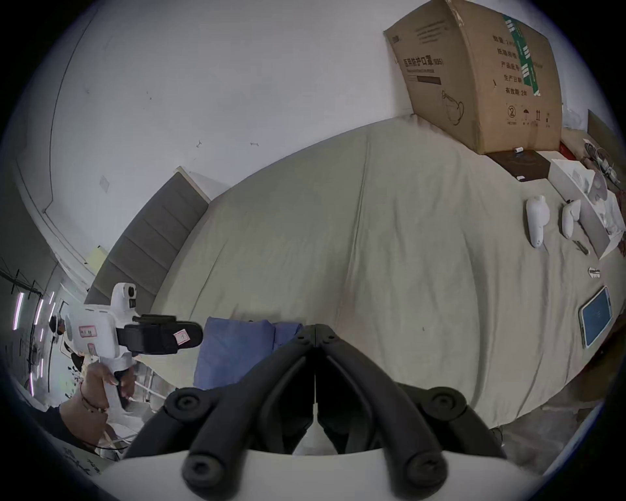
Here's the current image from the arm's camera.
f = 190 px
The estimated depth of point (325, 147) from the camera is eighty-one centimetres.
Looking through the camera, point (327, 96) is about seventy-four centimetres away.
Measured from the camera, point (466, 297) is twenty-one centimetres away.
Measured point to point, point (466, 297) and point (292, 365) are twenty-seven centimetres apart.
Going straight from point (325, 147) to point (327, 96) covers thirty-one centimetres.
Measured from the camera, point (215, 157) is one hundred two centimetres away.
